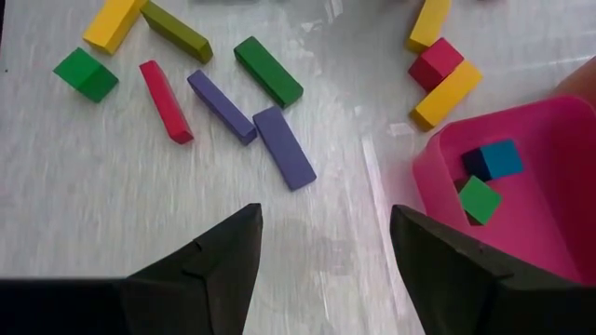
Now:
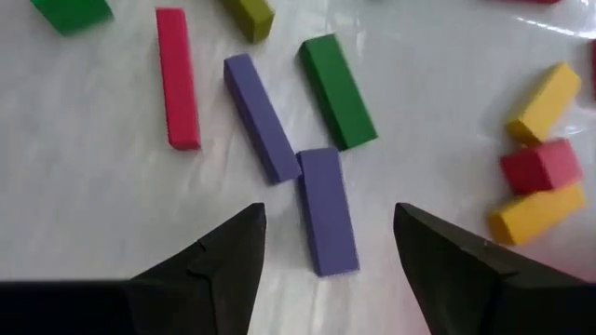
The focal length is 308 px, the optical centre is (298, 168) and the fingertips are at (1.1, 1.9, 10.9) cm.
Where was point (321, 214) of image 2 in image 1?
[280, 150]
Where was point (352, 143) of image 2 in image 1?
[290, 102]
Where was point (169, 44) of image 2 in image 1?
[152, 82]
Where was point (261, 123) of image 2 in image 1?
[222, 110]
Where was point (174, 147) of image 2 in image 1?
[177, 142]
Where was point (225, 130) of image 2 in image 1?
[206, 123]
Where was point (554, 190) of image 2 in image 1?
[446, 77]
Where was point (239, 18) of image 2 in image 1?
[190, 51]
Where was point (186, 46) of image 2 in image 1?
[163, 80]
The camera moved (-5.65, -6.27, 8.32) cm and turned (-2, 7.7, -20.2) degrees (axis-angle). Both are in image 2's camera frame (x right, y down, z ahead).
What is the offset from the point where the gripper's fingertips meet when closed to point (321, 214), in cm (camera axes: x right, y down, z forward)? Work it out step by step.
Match in image 1: (280, 150)
Lens distortion: small
Corrected for the turn = (280, 150) rotated by (2, -7.7, 20.2) degrees = (248, 127)
Disparity in y = 127 − 214 = -87 px
Pixels from centre = 127 − 168 = -41 px
Depth = (focal length × move down − pixels from centre × move ahead) / disparity = (308 × (-6.27) − (-41) × 8.32) / (-87) = (-1931.16 − (-341.12)) / (-87) = -1590.04 / (-87) = 18.3 cm
Right of the camera = (x − centre x) × depth / focal length = (321 − 298) × 18.3 / 308 = 1.4 cm
Down from the camera = (y − centre y) × depth / focal length = (214 − 168) × 18.3 / 308 = 2.7 cm
Offset = (right, down, depth) − fingertips = (1.4, 2.7, 18.3) − (1.1, 1.9, 10.9) = (0.3, 0.8, 7.4) cm
If I closed now, would that point be between the fingertips? no
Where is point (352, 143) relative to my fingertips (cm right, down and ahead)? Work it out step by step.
Match in image 1: (290, 102)
Lens distortion: small
Corrected for the turn = (290, 102) rotated by (2, -7.7, 20.2) degrees = (275, 84)
Disparity in x = 275 − 352 = -77 px
Pixels from centre = 275 − 298 = -23 px
Depth = (focal length × move right − pixels from centre × move ahead) / disparity = (308 × (-5.65) − (-23) × 8.32) / (-77) = (-1740.2 − (-191.36)) / (-77) = -1548.84 / (-77) = 20.1 cm
Right of the camera = (x − centre x) × depth / focal length = (352 − 298) × 20.1 / 308 = 3.5 cm
Down from the camera = (y − centre y) × depth / focal length = (143 − 168) × 20.1 / 308 = -1.6 cm
Offset = (right, down, depth) − fingertips = (3.5, -1.6, 20.1) − (1.1, 1.9, 10.9) = (2.4, -3.5, 9.2) cm
If I closed now, would that point be between the fingertips? no
